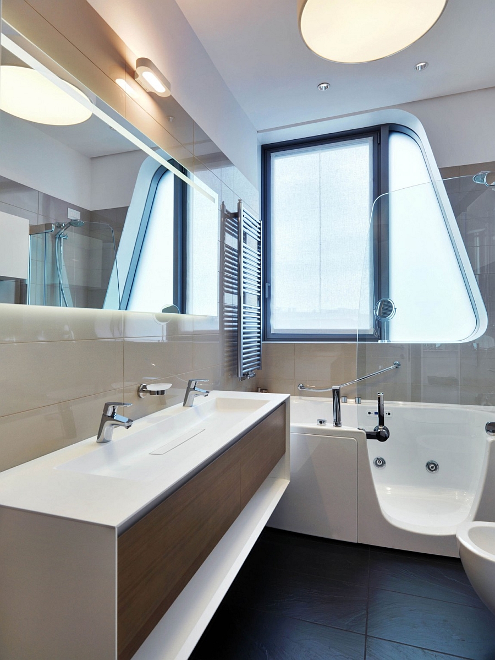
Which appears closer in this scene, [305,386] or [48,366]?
[48,366]

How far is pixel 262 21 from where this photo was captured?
6.78 feet

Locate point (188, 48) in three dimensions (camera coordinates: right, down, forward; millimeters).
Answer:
(-307, -1471, 2078)

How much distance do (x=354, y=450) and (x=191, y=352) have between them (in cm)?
102

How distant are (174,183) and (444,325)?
61.0 inches

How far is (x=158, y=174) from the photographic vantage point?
1710mm

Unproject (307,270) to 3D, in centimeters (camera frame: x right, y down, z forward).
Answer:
(49, -49, 325)

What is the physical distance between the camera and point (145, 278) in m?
1.61

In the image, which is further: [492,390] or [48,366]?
[492,390]

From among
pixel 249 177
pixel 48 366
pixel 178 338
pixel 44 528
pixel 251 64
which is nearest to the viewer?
pixel 44 528

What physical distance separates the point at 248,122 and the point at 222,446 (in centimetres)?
263

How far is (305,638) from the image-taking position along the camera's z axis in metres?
1.46

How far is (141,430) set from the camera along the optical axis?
4.62ft

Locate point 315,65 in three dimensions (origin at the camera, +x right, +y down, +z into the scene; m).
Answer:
(0.41, -1.59, 2.39)

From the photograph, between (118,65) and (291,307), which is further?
(291,307)

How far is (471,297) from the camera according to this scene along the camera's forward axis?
2.04m

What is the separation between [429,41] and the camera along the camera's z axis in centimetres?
221

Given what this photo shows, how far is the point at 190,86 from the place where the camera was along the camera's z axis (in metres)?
2.09

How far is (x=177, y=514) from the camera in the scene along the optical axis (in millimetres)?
947

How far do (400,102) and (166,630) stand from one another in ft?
10.6

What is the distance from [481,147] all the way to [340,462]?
90.9 inches

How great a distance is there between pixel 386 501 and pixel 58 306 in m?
1.95

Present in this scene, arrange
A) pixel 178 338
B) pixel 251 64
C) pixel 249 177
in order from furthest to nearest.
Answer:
pixel 249 177 > pixel 251 64 > pixel 178 338
